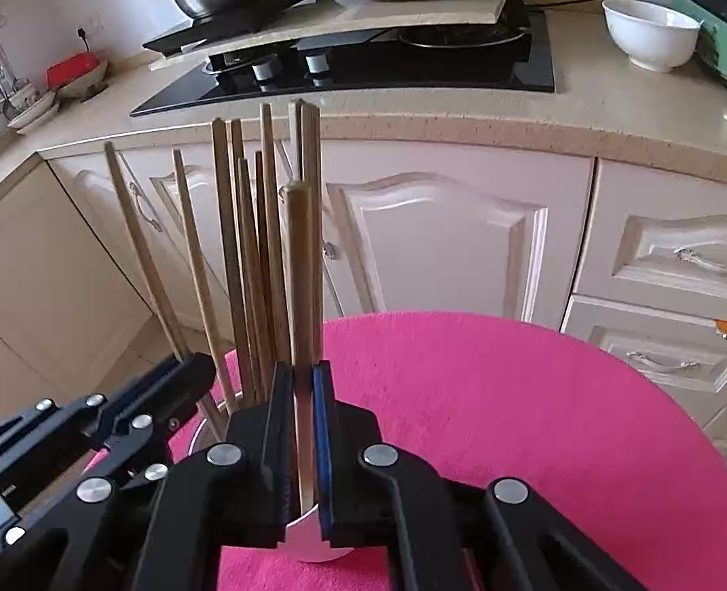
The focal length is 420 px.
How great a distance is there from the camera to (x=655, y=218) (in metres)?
0.40

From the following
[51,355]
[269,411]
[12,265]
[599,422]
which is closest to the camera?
[269,411]

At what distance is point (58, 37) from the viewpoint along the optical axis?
3.653ft

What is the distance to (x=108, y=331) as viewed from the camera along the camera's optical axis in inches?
46.27

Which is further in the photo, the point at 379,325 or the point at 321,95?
the point at 321,95

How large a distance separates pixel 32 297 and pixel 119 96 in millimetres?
616

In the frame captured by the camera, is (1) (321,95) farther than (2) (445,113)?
Yes

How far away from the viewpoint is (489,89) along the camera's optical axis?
0.44 metres

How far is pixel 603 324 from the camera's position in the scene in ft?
1.82

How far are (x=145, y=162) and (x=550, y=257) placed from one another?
713mm

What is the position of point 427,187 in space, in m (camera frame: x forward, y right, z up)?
(0.512, 0.083, 0.135)

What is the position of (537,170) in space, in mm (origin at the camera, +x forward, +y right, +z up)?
(425, 198, 134)

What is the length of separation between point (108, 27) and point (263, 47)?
1.09 metres

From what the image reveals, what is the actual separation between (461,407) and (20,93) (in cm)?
166.1

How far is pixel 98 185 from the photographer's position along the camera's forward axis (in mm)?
838

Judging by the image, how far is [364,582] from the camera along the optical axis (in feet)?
0.73

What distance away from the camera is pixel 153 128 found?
609 mm

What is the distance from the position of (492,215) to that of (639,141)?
214 mm

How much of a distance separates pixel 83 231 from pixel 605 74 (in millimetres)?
1290

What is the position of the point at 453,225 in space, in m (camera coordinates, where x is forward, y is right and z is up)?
(0.545, 0.122, 0.092)

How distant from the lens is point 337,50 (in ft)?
2.06

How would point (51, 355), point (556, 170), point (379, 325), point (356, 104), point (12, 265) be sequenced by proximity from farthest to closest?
point (51, 355) > point (12, 265) > point (356, 104) > point (556, 170) > point (379, 325)

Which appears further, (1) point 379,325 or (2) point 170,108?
(2) point 170,108
